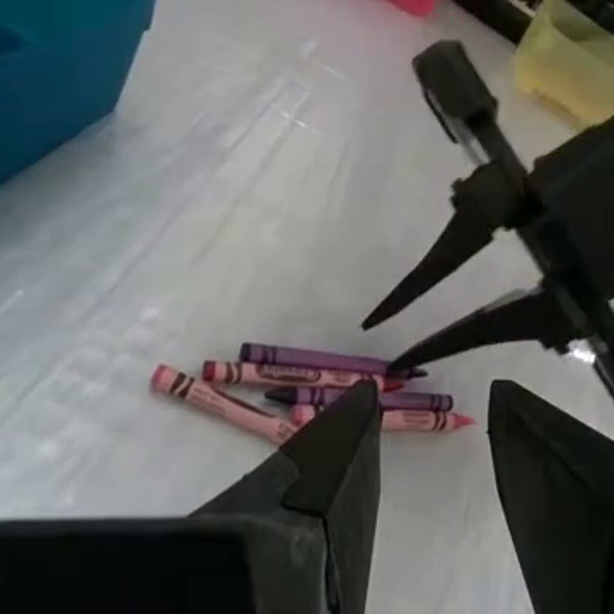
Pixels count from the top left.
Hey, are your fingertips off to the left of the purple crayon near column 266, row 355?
No.
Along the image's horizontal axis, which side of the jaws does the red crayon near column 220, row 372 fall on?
left
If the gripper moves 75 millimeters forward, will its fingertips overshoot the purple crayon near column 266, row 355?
No.
